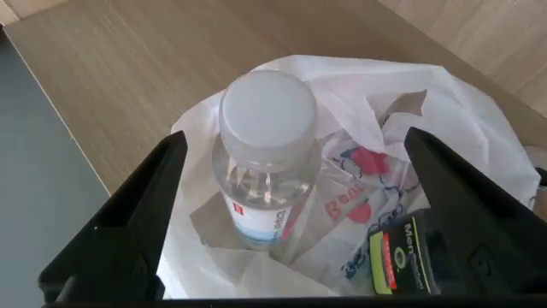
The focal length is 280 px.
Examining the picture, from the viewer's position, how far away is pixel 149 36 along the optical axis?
1.273 ft

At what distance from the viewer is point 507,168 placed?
21.6 cm

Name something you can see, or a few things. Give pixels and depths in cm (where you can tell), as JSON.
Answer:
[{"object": "bag", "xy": [444, 93], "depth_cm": 23.8}, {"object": "bottle", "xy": [269, 172]}]

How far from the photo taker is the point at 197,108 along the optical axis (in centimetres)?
25.7

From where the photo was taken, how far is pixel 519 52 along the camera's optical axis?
1.109 ft

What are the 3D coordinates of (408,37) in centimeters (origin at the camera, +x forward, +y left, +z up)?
(41.7, -20.9, 17.9)

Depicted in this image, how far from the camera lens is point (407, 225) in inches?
8.49

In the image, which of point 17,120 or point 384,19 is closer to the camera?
point 384,19

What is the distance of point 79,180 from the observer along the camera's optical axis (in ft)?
3.333

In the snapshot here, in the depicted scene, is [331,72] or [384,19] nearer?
[331,72]

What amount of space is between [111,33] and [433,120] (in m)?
0.422

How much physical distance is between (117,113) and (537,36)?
0.502m

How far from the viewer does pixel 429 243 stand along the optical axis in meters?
0.192

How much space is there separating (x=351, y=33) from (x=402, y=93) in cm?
18.5

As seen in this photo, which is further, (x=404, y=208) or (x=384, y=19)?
(x=384, y=19)

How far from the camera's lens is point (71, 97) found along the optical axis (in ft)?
1.097

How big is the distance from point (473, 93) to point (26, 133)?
4.674ft

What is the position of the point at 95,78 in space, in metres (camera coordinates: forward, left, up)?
(0.350, 0.226, 0.098)
